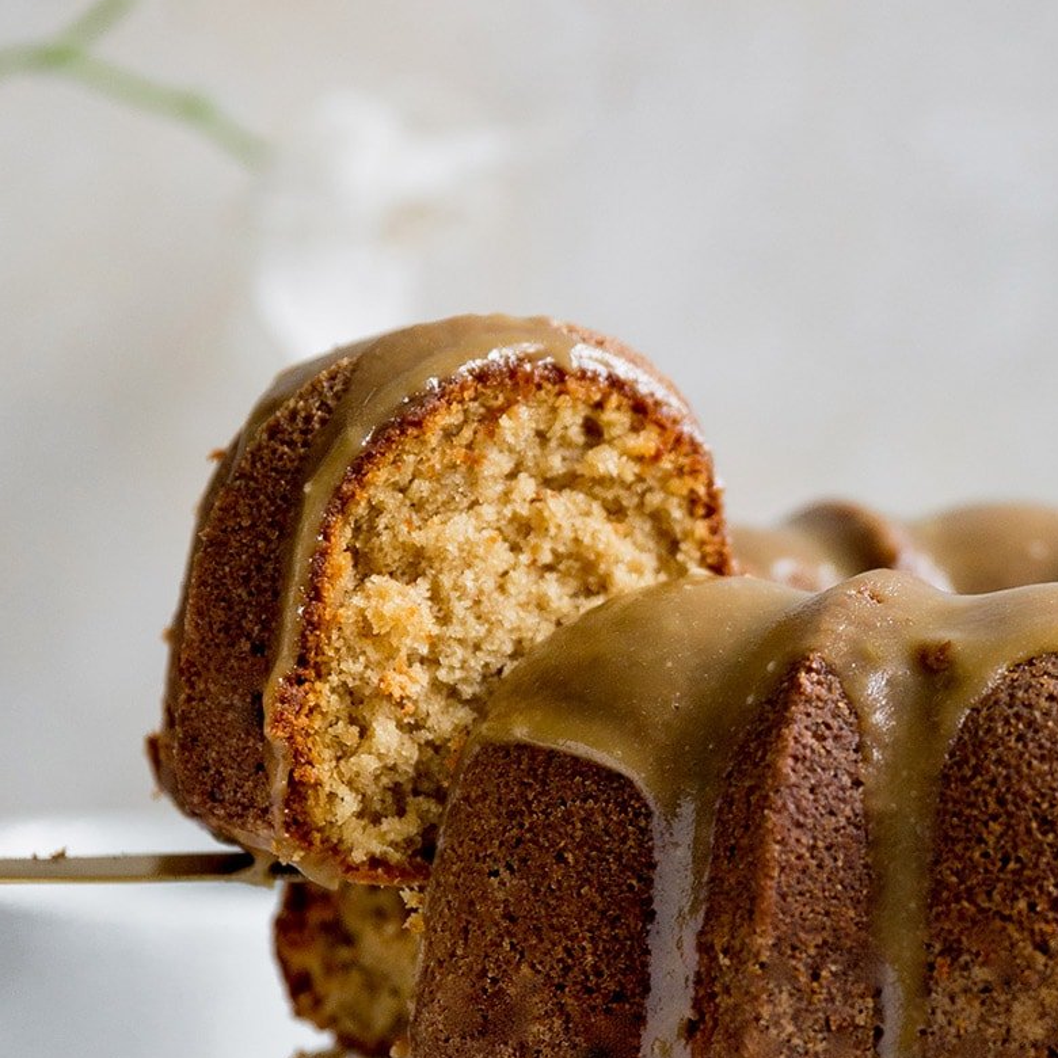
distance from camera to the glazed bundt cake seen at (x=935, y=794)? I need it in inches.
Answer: 28
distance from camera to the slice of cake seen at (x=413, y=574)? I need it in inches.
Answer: 30
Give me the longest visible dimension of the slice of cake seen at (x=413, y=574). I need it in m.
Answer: 0.11
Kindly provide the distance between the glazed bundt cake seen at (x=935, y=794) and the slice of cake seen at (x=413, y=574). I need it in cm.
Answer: 11
